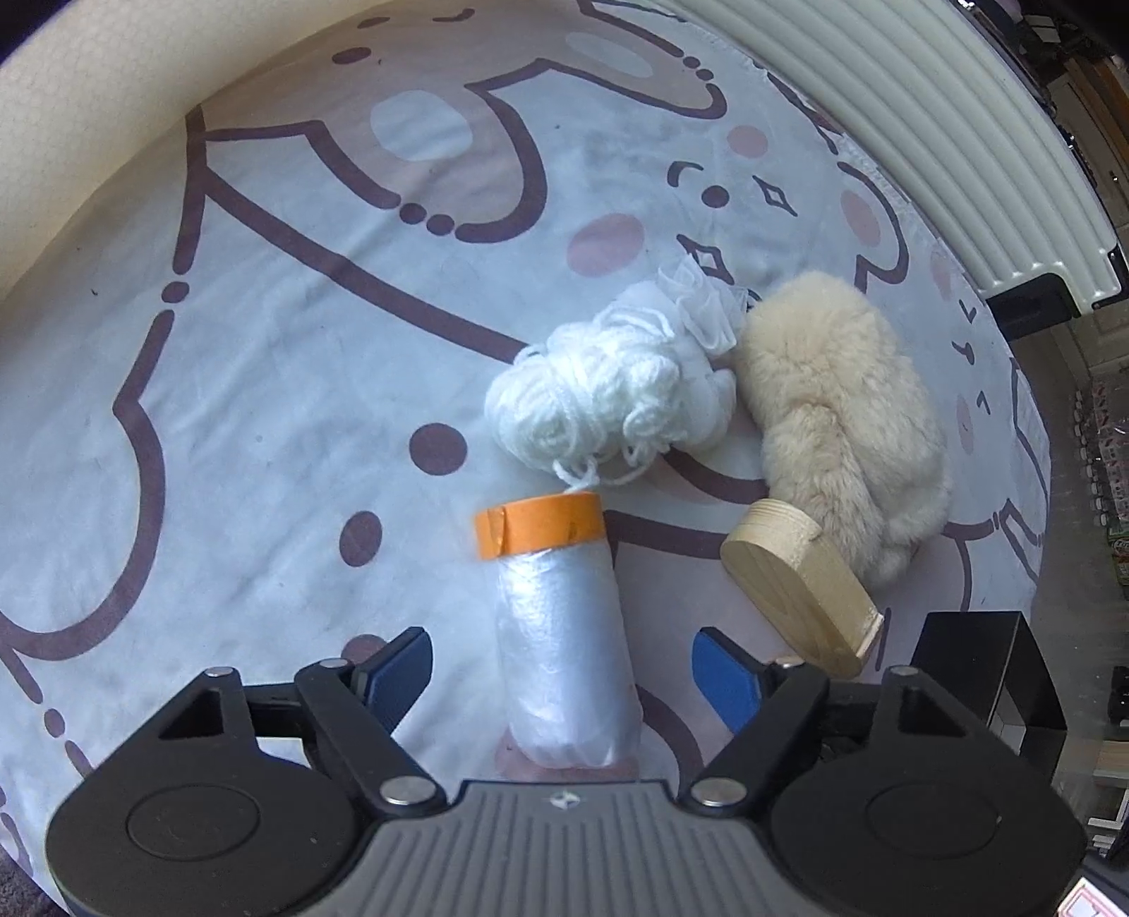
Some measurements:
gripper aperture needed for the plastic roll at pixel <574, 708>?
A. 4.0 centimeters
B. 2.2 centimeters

A

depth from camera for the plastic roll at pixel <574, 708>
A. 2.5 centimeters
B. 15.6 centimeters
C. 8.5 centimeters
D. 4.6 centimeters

B

